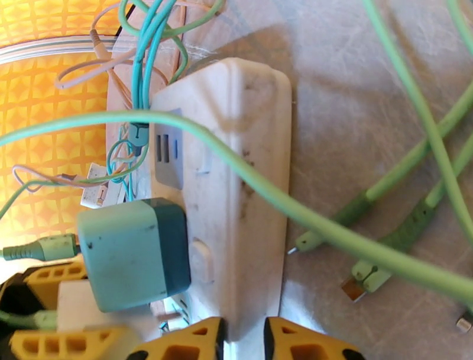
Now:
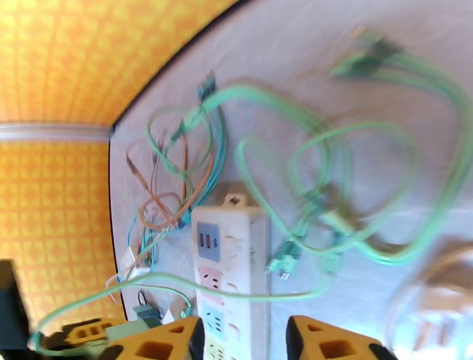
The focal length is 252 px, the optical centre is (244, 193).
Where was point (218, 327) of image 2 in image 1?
hidden
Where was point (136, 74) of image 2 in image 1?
out of view
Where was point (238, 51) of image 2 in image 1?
out of view
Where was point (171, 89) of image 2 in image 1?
out of view
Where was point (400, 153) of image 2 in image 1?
out of view
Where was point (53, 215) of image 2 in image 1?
[40, 139]
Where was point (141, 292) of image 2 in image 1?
hidden
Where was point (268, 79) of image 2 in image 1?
out of view
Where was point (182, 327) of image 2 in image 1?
on the gripper
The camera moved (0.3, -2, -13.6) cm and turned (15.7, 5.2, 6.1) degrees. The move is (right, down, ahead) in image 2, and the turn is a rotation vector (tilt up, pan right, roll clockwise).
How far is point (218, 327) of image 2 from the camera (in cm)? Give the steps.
Same point in image 1: hidden, so can't triangulate
Depth by eye ≈ 22.2 cm
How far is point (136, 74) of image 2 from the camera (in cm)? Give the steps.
Same point in image 1: out of view, so can't triangulate
Depth by eye ≈ 38.5 cm
